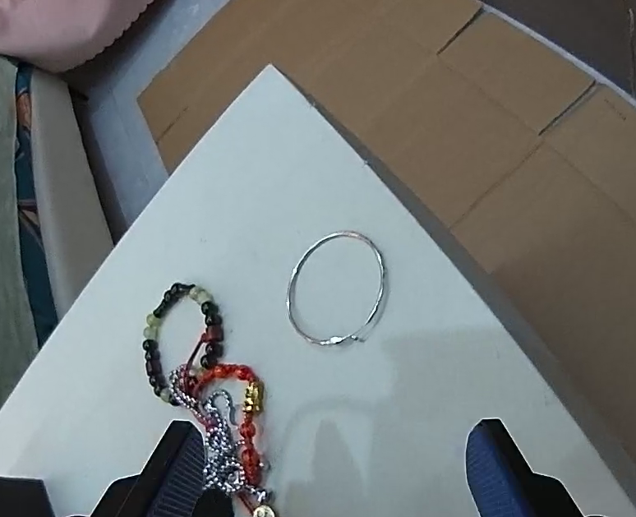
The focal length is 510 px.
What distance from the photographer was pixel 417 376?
0.19 meters

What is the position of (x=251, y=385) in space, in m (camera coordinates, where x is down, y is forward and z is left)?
(0.059, 0.230, 0.031)

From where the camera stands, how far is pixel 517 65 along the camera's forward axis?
2.297 ft

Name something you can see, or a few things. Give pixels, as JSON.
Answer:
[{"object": "bangle", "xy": [337, 299]}]

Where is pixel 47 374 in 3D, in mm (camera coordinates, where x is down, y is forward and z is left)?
(86, 350, 213)

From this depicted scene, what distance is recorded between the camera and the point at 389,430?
18.9cm

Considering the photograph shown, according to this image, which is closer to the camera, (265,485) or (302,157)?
(265,485)

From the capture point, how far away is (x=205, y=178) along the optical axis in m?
0.30

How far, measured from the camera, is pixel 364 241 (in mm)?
219

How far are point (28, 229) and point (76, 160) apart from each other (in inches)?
14.67

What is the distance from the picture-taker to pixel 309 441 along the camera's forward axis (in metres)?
0.21

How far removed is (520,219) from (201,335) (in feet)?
1.65

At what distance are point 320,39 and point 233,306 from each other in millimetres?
852

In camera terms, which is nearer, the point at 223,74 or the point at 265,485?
the point at 265,485

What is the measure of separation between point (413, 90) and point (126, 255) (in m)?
0.61

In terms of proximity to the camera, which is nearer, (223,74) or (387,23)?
(387,23)

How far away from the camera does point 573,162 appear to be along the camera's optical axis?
611 mm

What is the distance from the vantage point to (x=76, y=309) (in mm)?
346
